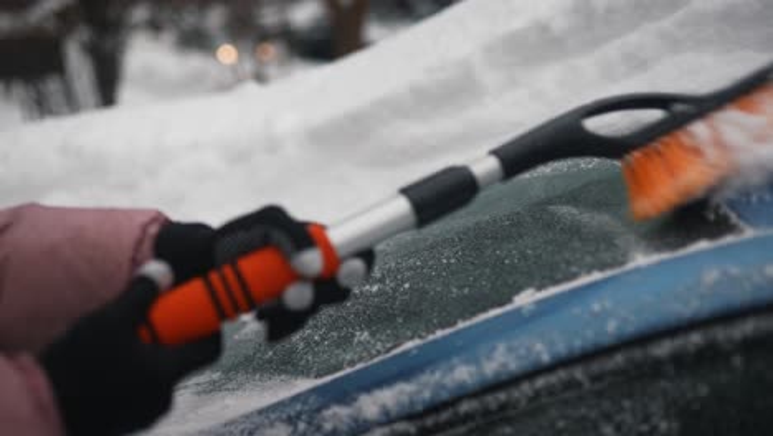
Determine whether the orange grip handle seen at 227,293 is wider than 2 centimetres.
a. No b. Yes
b.
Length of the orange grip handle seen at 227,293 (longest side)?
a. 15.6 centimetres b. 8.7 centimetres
a.
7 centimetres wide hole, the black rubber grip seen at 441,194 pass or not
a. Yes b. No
a.
